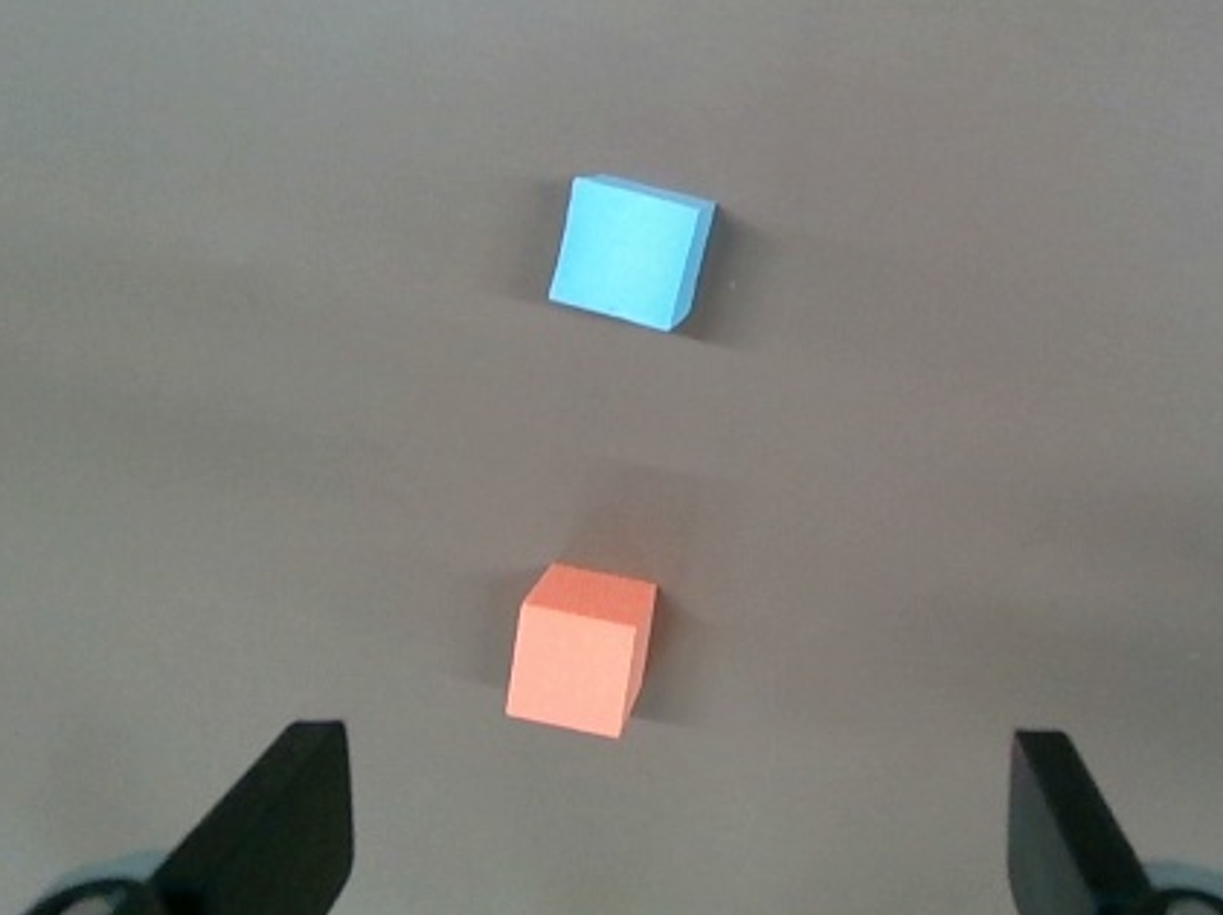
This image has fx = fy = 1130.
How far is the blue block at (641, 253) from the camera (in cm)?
53.7
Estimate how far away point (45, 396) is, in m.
0.631
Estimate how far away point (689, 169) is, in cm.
58.0
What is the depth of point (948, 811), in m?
0.636
